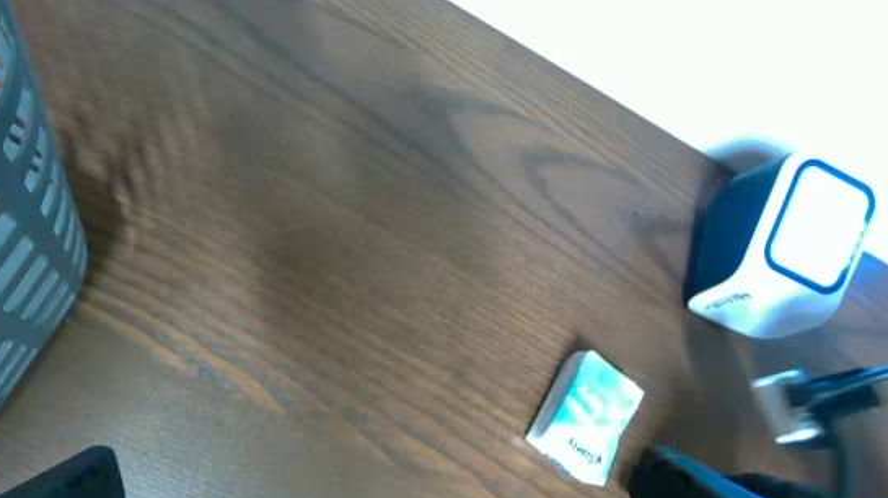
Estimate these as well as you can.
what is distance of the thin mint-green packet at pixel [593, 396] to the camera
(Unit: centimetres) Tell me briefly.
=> The thin mint-green packet at pixel [593, 396] sits 35.0 centimetres from the camera.
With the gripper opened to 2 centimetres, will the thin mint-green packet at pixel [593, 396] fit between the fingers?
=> no
